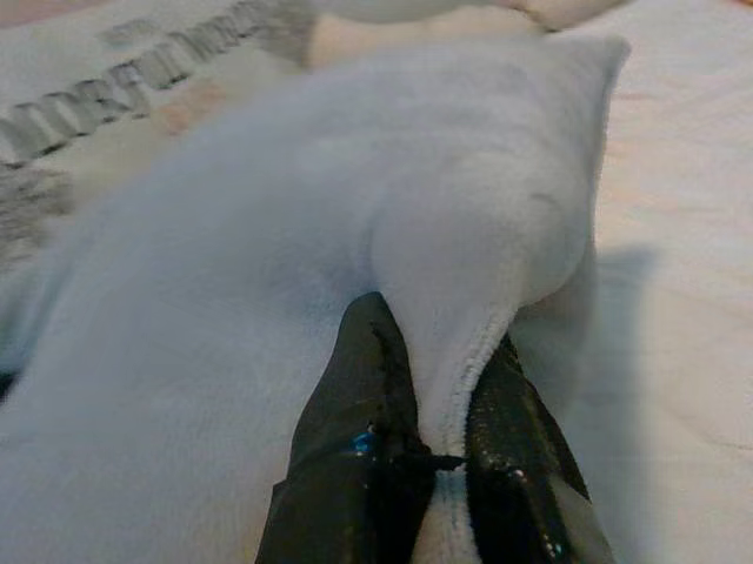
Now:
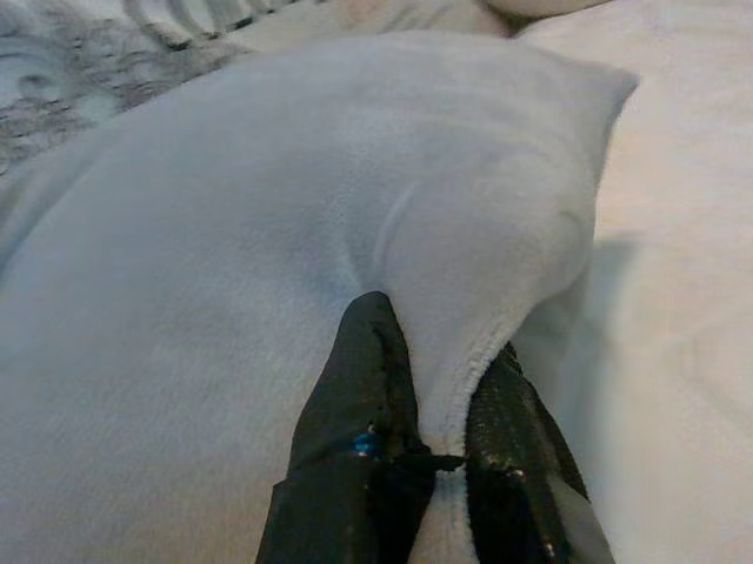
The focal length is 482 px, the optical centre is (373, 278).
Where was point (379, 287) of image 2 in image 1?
moved
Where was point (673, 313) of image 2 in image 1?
hidden
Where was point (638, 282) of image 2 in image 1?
hidden
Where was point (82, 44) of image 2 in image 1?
out of view
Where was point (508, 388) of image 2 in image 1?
on the gripper
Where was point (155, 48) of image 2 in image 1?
out of view
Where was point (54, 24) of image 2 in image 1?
out of view
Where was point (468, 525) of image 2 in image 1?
on the gripper
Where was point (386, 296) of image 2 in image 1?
moved
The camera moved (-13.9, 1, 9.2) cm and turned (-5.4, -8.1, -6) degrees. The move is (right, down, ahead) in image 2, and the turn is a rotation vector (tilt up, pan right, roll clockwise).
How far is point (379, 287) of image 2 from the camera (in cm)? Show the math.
Match in image 1: it moved, so can't triangulate
Estimated depth ≈ 9.1 cm
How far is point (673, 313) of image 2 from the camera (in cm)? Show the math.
Match in image 1: hidden, so can't triangulate
Estimated depth ≈ 33.2 cm
